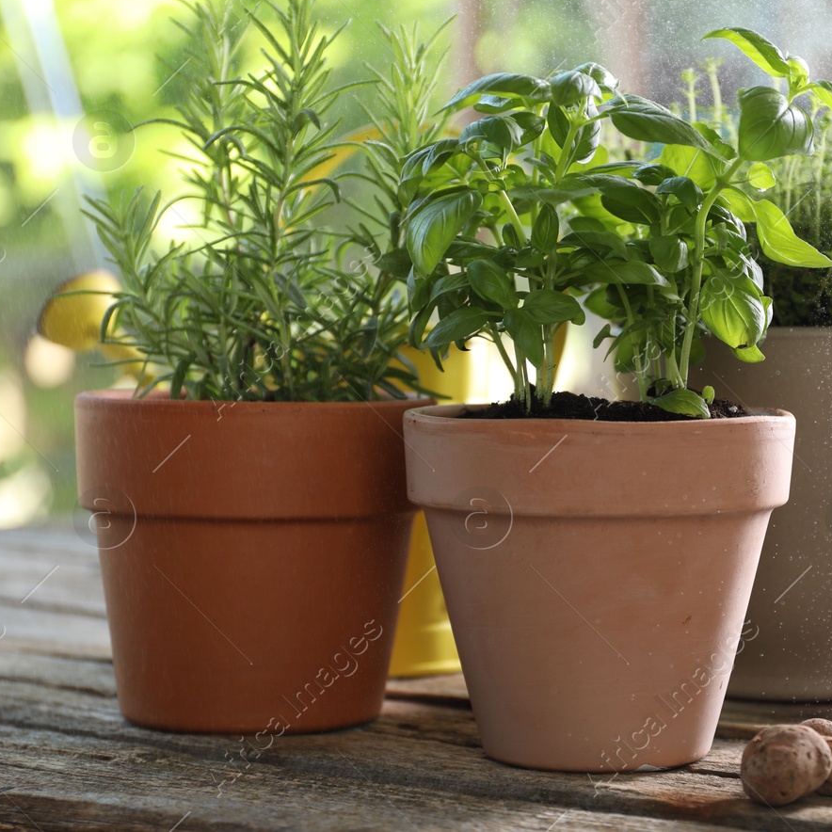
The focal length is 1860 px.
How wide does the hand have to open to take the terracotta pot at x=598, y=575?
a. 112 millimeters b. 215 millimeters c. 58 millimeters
a
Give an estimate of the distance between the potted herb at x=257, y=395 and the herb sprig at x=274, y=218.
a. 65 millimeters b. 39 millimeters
a
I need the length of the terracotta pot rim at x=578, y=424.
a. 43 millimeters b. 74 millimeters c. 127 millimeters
c
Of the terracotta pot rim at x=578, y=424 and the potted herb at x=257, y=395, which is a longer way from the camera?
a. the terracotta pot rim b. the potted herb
b
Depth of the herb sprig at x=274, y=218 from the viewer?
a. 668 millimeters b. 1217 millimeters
a
